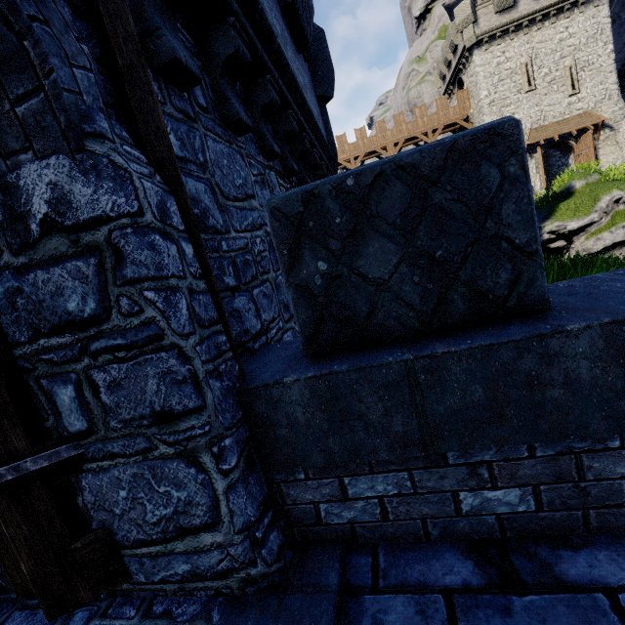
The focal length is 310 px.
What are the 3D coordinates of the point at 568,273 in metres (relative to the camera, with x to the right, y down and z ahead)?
(6.20, -0.93, 7.56)

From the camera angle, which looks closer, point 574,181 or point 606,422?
point 606,422

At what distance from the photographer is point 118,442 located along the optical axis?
62.2 inches

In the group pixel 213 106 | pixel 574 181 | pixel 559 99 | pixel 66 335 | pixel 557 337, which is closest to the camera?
pixel 557 337

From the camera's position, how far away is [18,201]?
4.62 ft

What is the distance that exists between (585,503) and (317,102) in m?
9.88

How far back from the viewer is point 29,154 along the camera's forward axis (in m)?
1.35

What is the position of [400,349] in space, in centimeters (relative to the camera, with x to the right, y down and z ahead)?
(47, 20, 167)

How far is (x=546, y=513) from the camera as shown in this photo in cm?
155

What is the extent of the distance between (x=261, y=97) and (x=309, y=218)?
3.04 m

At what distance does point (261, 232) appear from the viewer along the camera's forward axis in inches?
131

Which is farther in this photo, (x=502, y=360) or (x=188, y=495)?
(x=188, y=495)

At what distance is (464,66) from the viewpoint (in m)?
29.5

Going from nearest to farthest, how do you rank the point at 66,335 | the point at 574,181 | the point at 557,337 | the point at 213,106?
the point at 557,337 < the point at 66,335 < the point at 213,106 < the point at 574,181

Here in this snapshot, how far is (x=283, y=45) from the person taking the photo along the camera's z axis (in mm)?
4711

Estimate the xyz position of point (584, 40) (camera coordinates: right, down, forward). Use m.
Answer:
(21.93, -21.93, 25.20)

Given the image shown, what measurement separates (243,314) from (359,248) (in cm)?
119

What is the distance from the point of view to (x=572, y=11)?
25.0m

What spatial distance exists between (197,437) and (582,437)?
1.79 meters

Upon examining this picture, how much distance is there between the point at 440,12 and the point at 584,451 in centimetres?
8623

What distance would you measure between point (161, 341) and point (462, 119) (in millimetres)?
38292

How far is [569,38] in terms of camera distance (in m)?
25.4

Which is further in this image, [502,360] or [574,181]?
[574,181]
